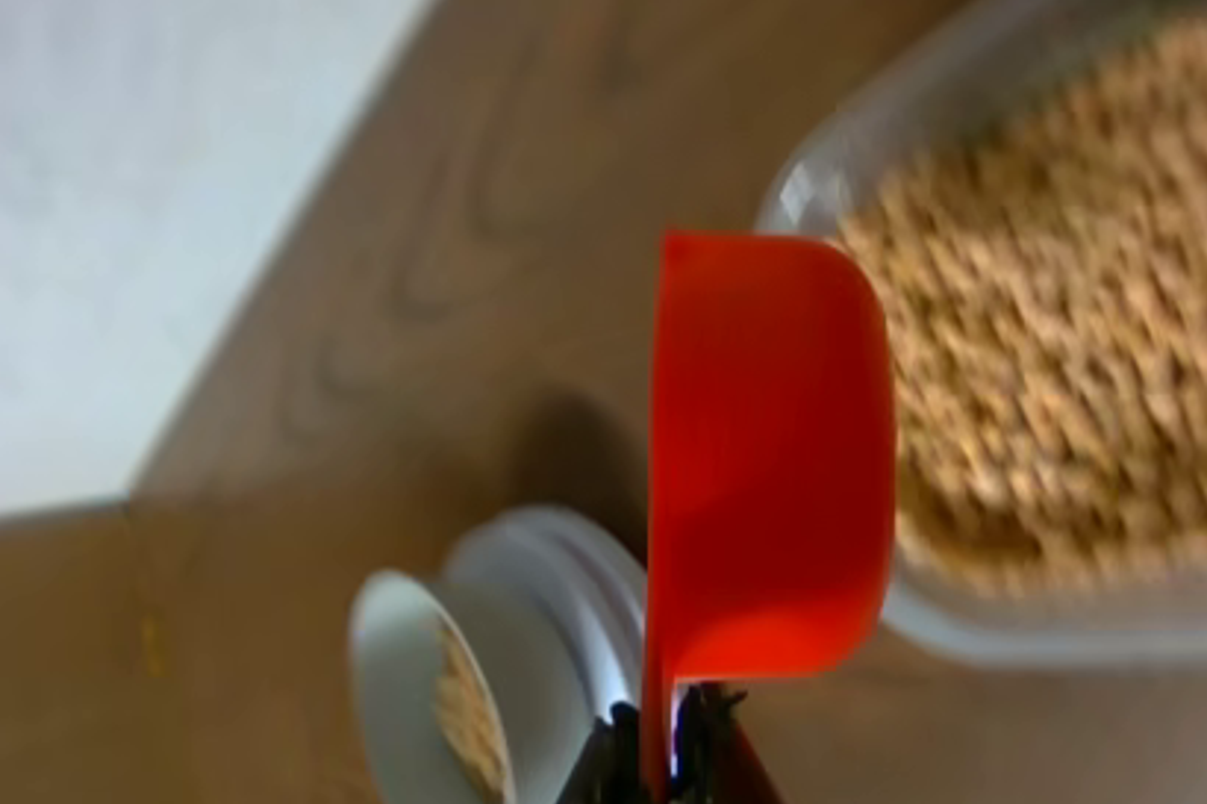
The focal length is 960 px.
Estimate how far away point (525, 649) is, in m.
0.34
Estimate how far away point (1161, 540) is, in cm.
18.7
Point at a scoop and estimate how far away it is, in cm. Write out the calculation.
Location: (775, 419)
Edge pixels: (651, 517), (889, 525)
Span in the image = sqrt((889 - 651)**2 + (525 - 517)**2) = 238 px
Actual span ~ 2.6 cm
Distance from the camera = focal length * actual span / span in the image = 960 * 2.6 / 238 = 10.5 cm
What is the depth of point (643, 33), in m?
0.34
